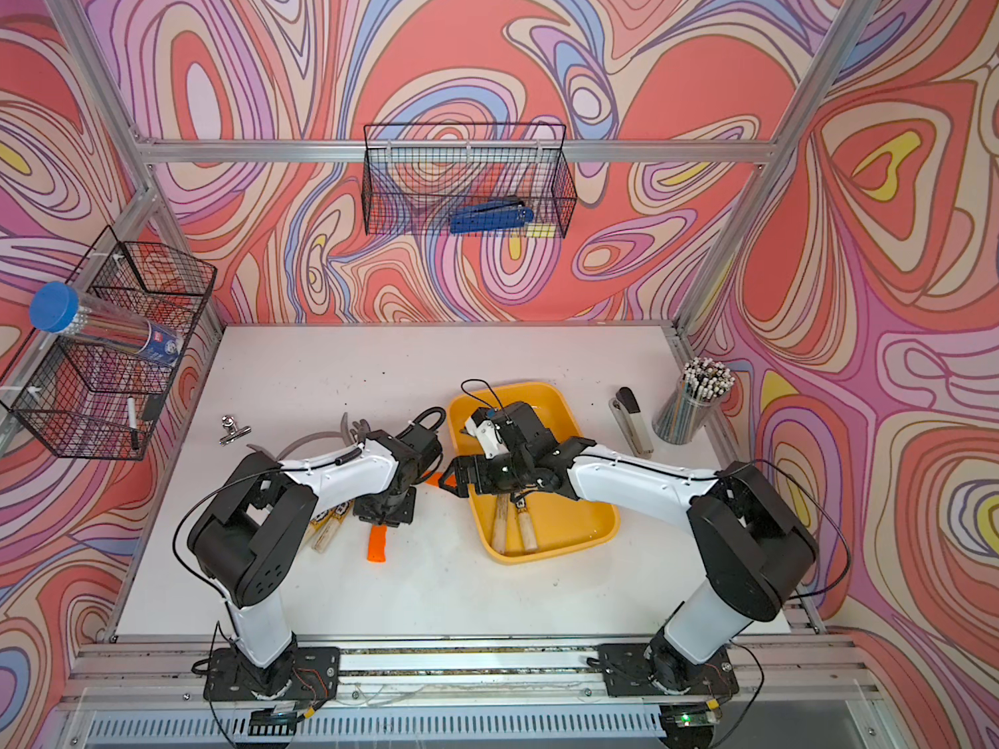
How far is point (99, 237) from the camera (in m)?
0.774
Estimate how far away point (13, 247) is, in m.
0.652
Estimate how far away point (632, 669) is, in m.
0.746
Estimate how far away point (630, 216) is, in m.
1.042
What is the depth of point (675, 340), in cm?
122.9
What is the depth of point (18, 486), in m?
0.667
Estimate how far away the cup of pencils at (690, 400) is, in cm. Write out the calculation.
True size ≈ 20.2 cm
Edges: (660, 440), (720, 361)
Size in the image = sqrt((720 - 660)^2 + (440 - 361)^2) = 99 px
Focal length ≈ 490 px
Distance from the camera = focal length * true size / size in the image = 490 * 20.2 / 99 = 100.0 cm
